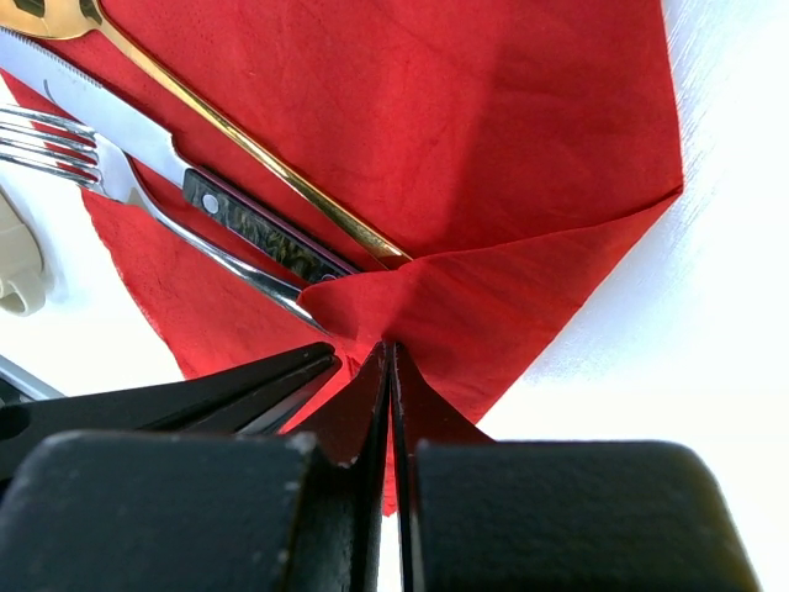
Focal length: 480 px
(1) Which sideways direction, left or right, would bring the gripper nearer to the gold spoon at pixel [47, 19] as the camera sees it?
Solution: Left.
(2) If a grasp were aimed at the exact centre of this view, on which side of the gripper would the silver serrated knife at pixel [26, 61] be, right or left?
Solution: Left.
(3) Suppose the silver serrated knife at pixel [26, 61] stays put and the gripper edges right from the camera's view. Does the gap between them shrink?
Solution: No.
